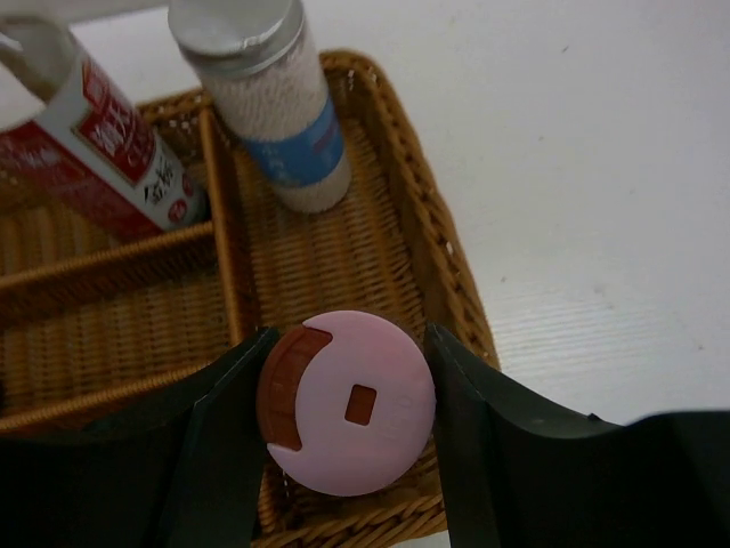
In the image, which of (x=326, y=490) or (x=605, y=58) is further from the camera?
(x=605, y=58)

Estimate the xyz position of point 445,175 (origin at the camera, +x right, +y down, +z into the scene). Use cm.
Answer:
(5.8, -7.6, 33.0)

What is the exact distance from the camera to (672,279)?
0.290 meters

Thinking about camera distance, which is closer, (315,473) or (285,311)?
(315,473)

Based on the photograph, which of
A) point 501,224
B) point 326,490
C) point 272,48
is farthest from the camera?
point 501,224

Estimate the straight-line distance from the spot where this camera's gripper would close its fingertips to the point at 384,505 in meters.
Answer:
0.112

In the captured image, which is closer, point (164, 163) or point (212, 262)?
point (164, 163)

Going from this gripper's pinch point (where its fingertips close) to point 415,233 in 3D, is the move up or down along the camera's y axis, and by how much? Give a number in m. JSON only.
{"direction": "up", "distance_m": 0.046}

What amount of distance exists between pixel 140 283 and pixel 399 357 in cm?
25.7

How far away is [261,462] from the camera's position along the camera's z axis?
119 mm

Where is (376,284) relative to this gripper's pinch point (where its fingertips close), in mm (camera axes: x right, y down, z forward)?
(11, -15, 149)

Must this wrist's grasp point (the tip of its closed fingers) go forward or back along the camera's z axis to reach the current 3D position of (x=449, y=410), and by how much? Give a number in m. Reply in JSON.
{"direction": "back", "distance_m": 0.046}

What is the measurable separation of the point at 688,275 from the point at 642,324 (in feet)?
0.156

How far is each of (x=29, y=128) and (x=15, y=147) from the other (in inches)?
0.49

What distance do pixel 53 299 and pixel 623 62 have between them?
1.494ft

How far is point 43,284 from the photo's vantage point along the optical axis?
27.6 centimetres

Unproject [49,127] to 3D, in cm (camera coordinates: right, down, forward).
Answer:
(-13.1, -6.2, 18.3)

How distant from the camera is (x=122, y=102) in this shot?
0.214 metres

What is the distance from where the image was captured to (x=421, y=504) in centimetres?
20.5

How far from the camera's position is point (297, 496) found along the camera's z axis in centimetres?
24.8

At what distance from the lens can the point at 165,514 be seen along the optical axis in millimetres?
65

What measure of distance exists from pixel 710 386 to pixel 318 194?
0.269 metres

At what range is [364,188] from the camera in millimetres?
324

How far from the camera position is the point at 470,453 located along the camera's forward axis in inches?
3.28

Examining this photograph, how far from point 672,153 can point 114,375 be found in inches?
16.51

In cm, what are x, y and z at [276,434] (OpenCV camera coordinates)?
(-2.2, 3.7, 10.7)

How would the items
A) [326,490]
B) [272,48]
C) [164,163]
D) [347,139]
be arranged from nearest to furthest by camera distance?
[326,490] < [272,48] < [164,163] < [347,139]
